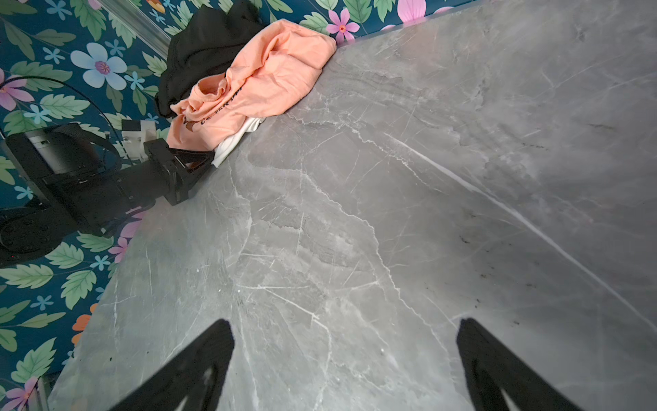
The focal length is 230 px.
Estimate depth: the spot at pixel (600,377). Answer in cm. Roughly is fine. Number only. 14
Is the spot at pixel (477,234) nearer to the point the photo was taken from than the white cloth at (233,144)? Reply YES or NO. YES
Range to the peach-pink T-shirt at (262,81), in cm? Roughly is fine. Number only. 39
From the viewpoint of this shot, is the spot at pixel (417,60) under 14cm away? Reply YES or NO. NO
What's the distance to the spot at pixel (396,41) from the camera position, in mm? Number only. 336
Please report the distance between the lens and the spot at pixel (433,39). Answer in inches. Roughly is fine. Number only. 12
